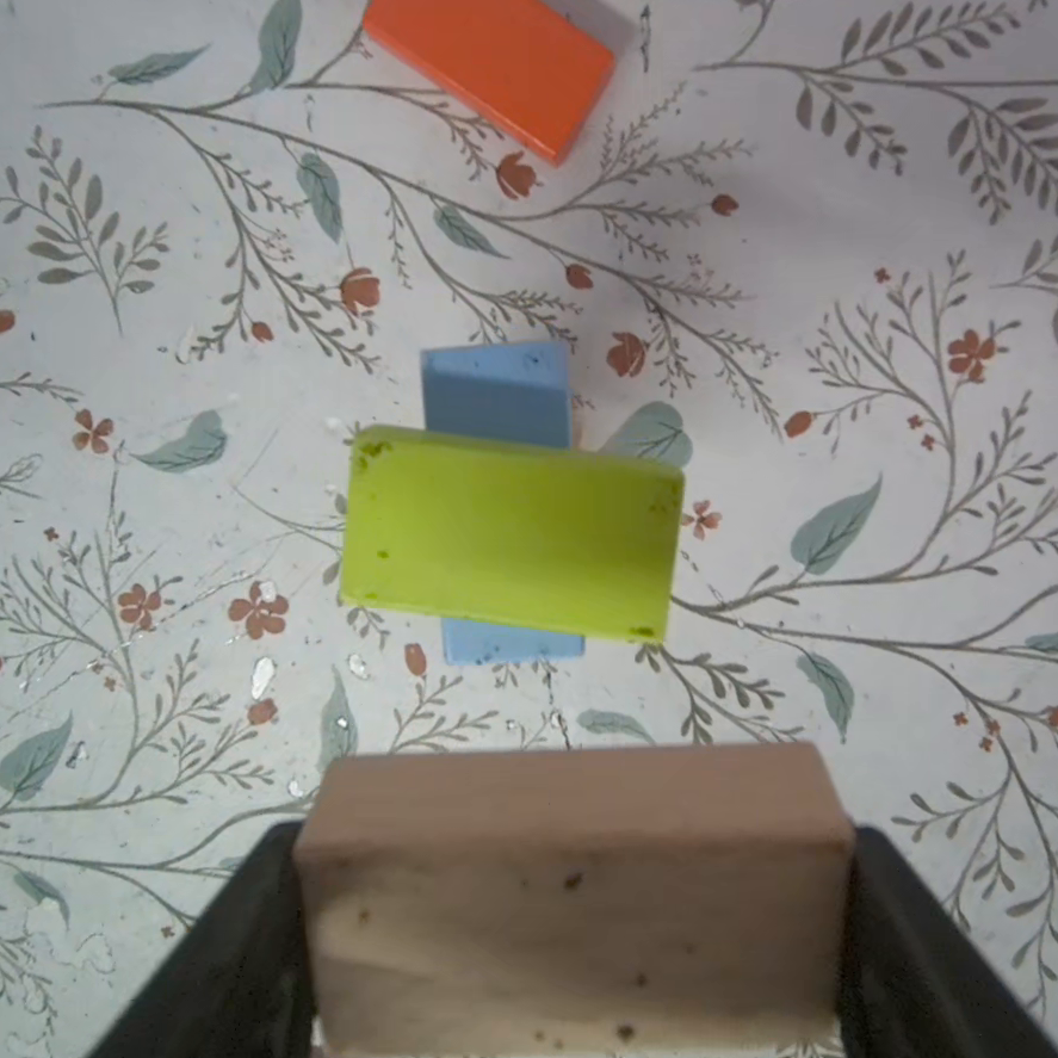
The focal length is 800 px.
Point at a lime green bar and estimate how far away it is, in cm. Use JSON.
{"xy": [503, 533], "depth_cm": 14.1}
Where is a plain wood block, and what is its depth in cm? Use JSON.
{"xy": [575, 901], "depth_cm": 8.5}
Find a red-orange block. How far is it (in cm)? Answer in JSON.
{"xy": [456, 16], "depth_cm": 20.5}
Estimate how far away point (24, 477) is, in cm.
23.4
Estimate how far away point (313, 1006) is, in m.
0.091
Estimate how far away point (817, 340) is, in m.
0.226
